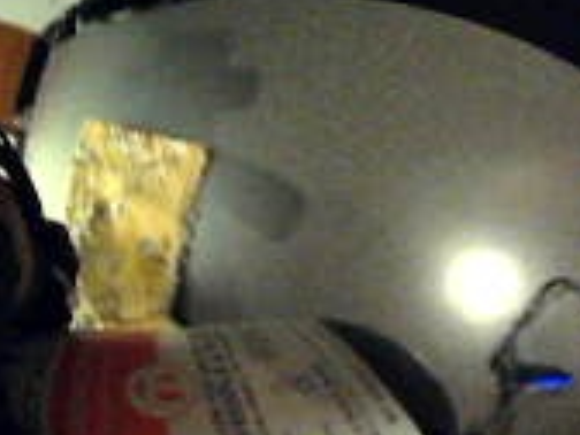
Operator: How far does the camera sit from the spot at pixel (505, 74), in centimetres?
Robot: 21.0 cm.
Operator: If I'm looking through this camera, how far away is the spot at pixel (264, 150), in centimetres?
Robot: 29.9 cm.
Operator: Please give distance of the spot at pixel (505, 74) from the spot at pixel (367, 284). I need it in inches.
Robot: 10.7 in.
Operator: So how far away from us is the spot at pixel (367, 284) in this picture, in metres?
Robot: 0.272 m.
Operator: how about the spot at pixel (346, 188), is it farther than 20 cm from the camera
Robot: Yes.
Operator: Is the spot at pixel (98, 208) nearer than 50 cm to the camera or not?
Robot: Yes.
